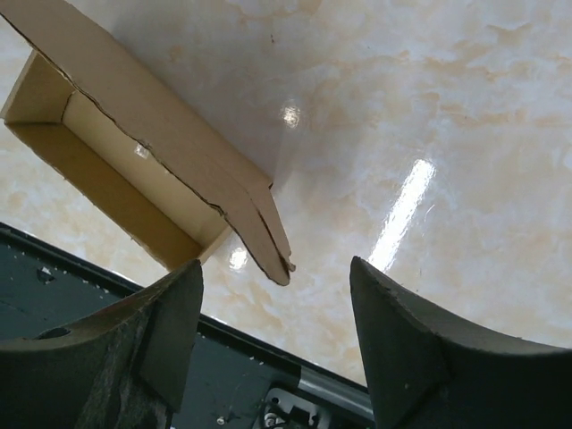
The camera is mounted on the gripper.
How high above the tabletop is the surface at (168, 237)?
24 mm

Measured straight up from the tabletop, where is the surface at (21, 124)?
42 mm

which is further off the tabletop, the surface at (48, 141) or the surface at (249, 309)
the surface at (48, 141)

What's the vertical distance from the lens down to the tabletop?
283 mm

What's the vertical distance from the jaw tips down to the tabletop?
145 mm

